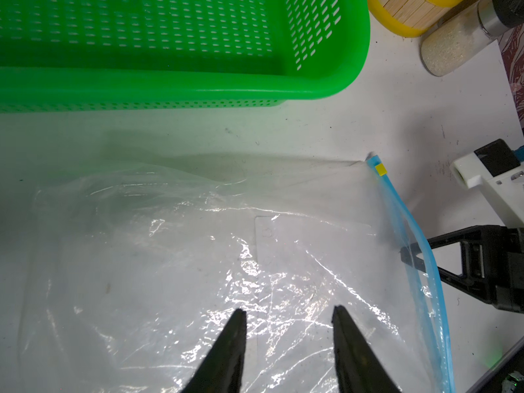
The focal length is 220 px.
- I want to touch the green basket near [64, 55]. How should I move, in my own frame?
- left 187mm / up 101mm / forward 151mm
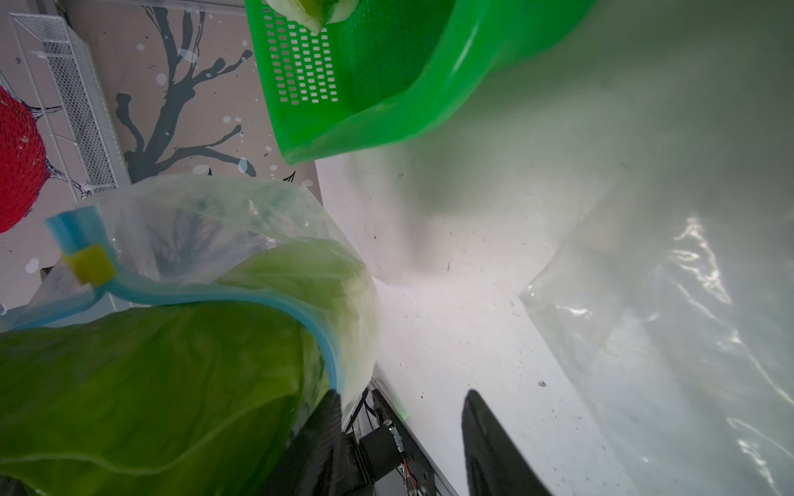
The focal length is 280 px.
- I want to touch the green basket near [442, 48]. How should I move, in my own frame?
- right 11mm / up 98mm / forward 27mm
